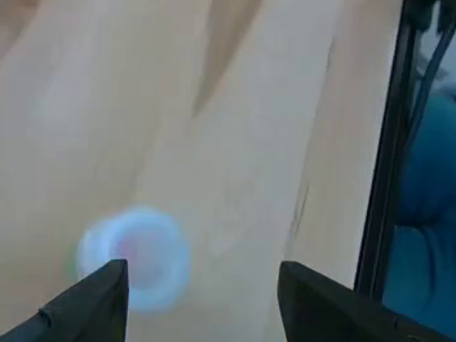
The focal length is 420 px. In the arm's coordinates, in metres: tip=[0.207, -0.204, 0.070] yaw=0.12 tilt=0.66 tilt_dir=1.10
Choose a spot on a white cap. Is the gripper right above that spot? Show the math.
White cap: at (137, 236)
Going straight down, the gripper lands at: (121, 284)
Gap right in the picture ≈ 0.007 m
Gap up in the picture ≈ 0.021 m
Picture right, in the arm's axes = (cos(yaw), sin(yaw)) = (cos(0.12), sin(0.12)) = (0.993, 0.120)
Picture up, in the arm's axes = (-sin(yaw), cos(yaw)) = (-0.120, 0.993)
Move = gap right × picture right + gap up × picture up = 0.007 × (0.993, 0.120) + 0.021 × (-0.120, 0.993) = (0.004, 0.022) m
Goal = tip + move = (0.207, -0.204) + (0.004, 0.022) = (0.211, -0.182) m
Distance to move = √(0.004² + 0.022²) = 0.022 m
Lined up (within 0.02 m)? 0.022 ≥ 0.02, so no
